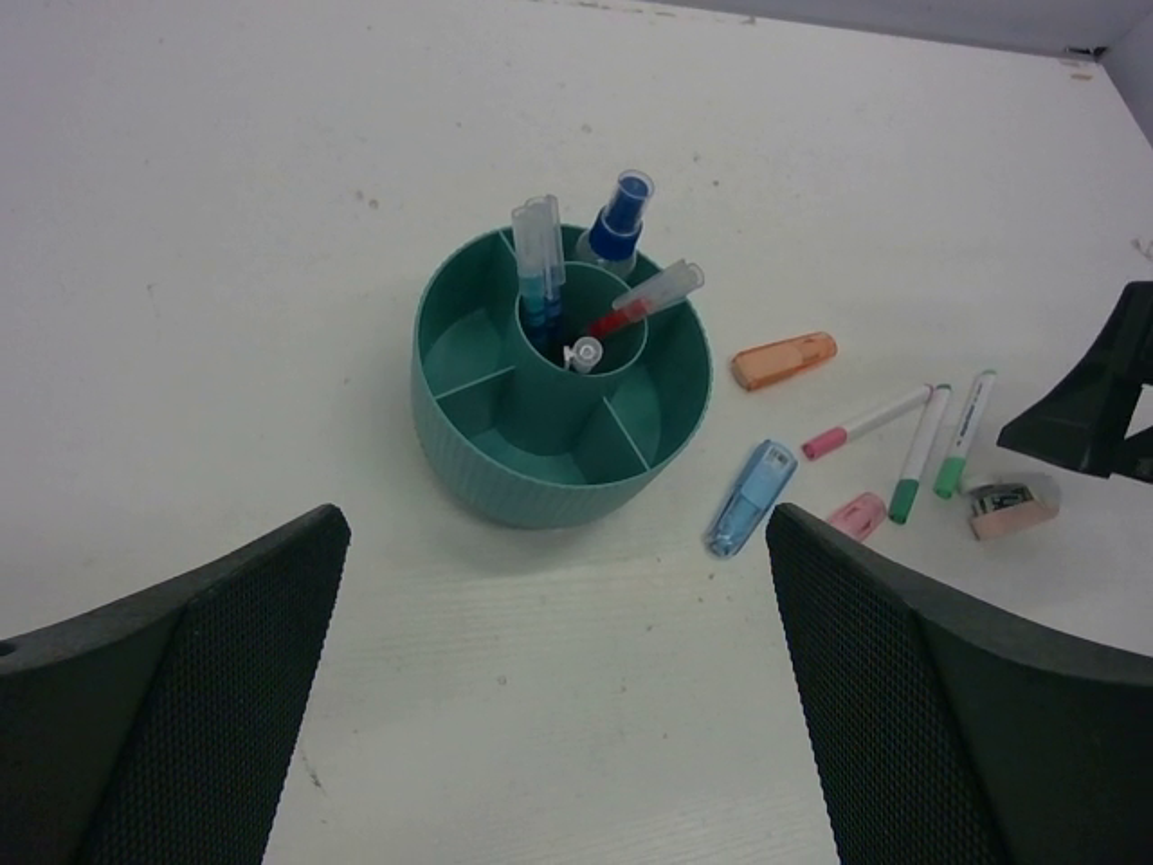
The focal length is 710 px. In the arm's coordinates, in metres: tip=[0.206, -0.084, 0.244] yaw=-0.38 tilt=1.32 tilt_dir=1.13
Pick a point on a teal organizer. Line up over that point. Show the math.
Teal organizer: pixel (472, 473)
Spot straight below the gripper: (458, 692)
Offset right in the image ≈ -0.006 m
Offset up in the image ≈ 0.089 m
Image right, in the arm's axes = (cos(yaw), sin(yaw)) = (cos(-0.38), sin(-0.38)) = (0.929, -0.371)
Image up, in the arm's axes = (-sin(yaw), cos(yaw)) = (0.371, 0.929)
Move = offset right × image right + offset up × image up = -0.006 × (0.929, -0.371) + 0.089 × (0.371, 0.929) = (0.027, 0.085) m
Goal = tip + move = (0.206, -0.084) + (0.027, 0.085) = (0.233, 0.001) m
Length of the move = √(0.027² + 0.085²) = 0.089 m
Lined up to begin with (within 0.02 m)? 0.089 ≥ 0.02, so no
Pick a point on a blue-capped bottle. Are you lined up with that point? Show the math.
Blue-capped bottle: pixel (617, 215)
Spot straight below the gripper: (458, 692)
Offset right in the image ≈ 0.044 m
Offset up in the image ≈ 0.187 m
Image right, in the arm's axes = (cos(yaw), sin(yaw)) = (cos(-0.38), sin(-0.38)) = (0.929, -0.371)
Image up, in the arm's axes = (-sin(yaw), cos(yaw)) = (0.371, 0.929)
Move = offset right × image right + offset up × image up = 0.044 × (0.929, -0.371) + 0.187 × (0.371, 0.929) = (0.110, 0.157) m
Goal = tip + move = (0.206, -0.084) + (0.110, 0.157) = (0.316, 0.073) m
Length of the move = √(0.110² + 0.157²) = 0.192 m
Lined up (within 0.02 m)? 0.192 ≥ 0.02, so no
